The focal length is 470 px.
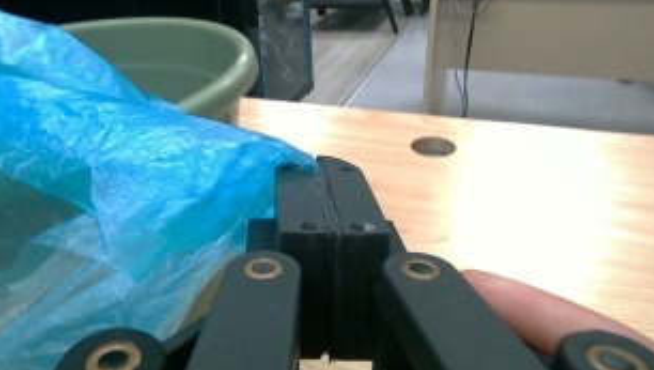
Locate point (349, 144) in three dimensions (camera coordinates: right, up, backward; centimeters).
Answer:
(2.5, 4.9, -56.1)

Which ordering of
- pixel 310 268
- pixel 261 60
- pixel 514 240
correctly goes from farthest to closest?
pixel 261 60 > pixel 514 240 > pixel 310 268

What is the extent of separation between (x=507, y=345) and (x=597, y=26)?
174.4 cm

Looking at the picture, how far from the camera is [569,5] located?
1507 mm

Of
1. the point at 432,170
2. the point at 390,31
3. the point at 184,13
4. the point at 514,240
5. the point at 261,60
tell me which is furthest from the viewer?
the point at 390,31

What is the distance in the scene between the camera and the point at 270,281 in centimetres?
7.6

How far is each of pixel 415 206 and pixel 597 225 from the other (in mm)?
149

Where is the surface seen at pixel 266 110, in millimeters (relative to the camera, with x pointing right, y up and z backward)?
(-89, 108, -661)

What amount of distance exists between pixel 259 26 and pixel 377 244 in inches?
67.88

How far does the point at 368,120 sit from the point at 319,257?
53.5cm

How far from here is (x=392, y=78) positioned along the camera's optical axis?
2.642 m

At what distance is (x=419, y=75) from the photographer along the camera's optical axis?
2.651 meters

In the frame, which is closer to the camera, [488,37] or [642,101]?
[488,37]

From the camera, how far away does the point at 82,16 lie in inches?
53.38

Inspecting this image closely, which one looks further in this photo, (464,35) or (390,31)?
(390,31)

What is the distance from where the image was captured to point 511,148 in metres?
0.536

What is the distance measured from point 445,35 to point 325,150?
1299 mm

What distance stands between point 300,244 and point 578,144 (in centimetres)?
53.2

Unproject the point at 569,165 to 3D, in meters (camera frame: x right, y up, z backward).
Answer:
(0.246, 0.021, -0.503)

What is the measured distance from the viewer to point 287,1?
6.206 feet

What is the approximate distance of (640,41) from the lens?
4.955ft

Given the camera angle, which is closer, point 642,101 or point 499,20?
point 499,20

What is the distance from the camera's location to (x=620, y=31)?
1.510 metres
